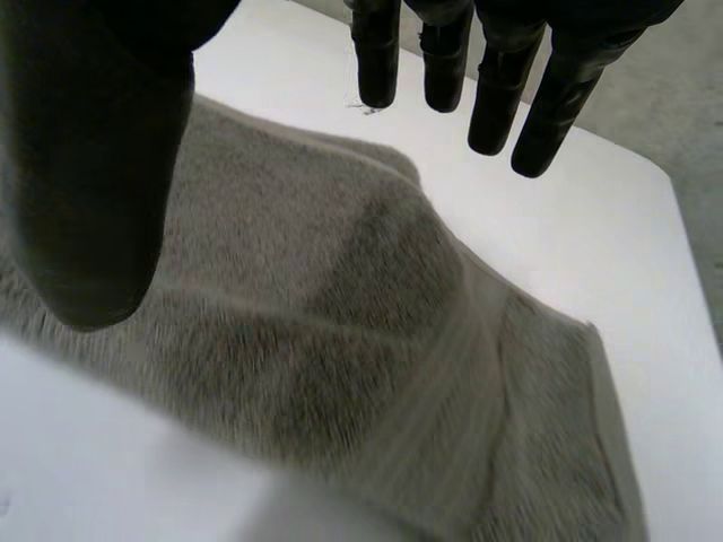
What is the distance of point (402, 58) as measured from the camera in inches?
23.81

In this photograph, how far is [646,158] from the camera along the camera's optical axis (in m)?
0.579

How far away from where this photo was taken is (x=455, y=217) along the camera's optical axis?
358mm

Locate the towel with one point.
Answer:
[338,316]

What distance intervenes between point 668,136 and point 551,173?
236 mm

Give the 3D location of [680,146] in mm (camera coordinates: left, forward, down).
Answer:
(-409, 558, -153)

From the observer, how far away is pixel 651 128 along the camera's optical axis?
0.562 m

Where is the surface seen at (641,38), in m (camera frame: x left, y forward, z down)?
(-0.336, 0.522, -0.271)

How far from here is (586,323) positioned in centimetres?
30.8

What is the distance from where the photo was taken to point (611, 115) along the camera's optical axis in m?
0.574

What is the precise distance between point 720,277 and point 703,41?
1.033ft

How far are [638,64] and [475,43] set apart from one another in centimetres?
20.2

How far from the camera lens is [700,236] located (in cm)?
59.9

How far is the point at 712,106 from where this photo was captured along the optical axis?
52.4cm
